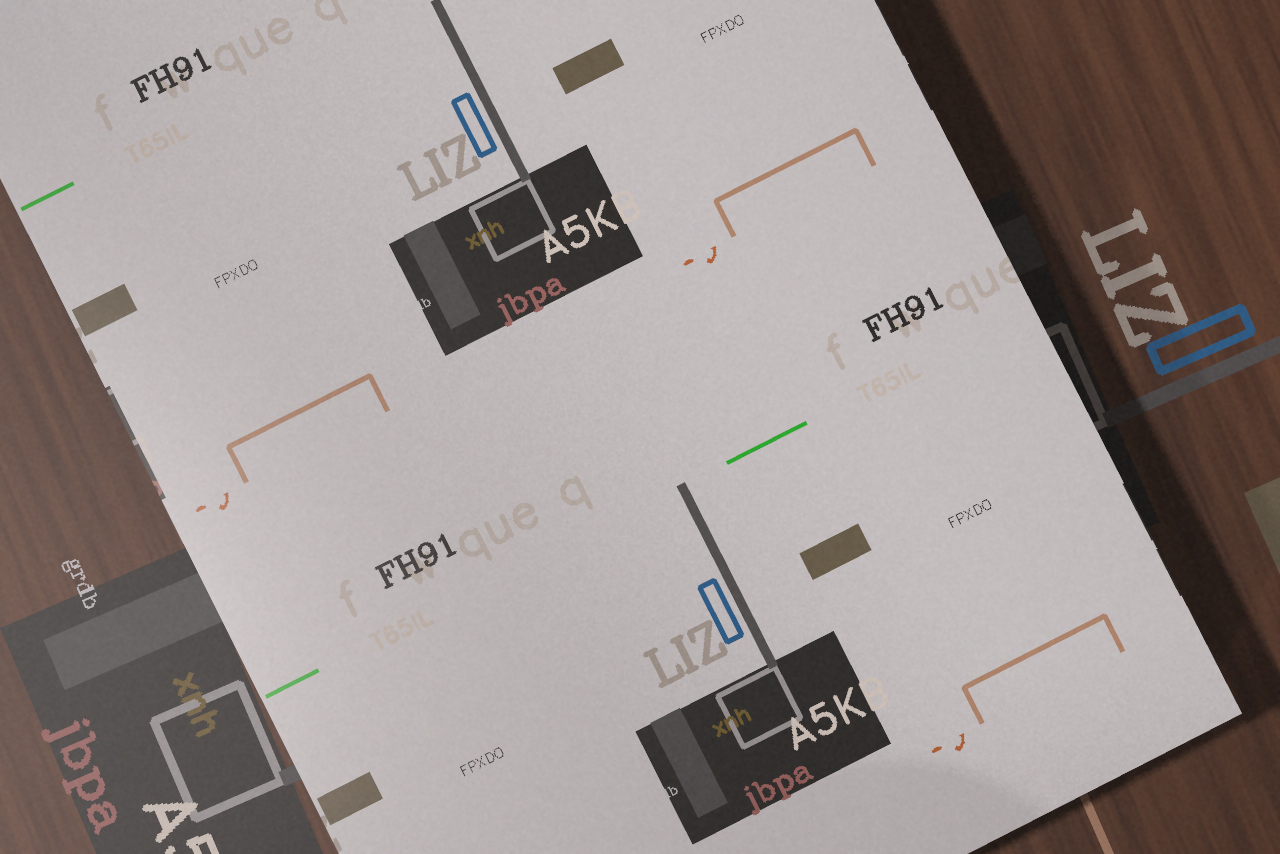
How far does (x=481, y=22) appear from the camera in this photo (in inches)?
25.97

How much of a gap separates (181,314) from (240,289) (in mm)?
12

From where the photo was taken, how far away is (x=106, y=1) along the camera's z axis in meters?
0.66

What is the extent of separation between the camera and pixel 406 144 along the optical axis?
0.66 meters

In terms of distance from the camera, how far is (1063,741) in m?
0.65

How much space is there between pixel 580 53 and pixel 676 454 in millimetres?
77

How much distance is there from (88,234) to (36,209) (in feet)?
0.04

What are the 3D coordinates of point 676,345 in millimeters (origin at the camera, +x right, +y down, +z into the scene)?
(7, -15, 657)

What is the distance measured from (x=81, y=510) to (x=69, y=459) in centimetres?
1.0

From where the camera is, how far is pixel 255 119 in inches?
25.93

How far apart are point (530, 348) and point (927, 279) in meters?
0.07

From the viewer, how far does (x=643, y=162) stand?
65.9cm

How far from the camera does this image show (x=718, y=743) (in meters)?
0.65

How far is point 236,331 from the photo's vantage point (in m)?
0.66

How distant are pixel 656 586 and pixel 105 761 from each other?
0.12 m

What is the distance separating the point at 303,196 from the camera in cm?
65.8

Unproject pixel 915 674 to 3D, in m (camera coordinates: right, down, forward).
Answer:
(0.051, 0.046, 0.655)

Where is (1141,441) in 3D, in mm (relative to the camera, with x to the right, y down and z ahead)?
(98, 3, 690)
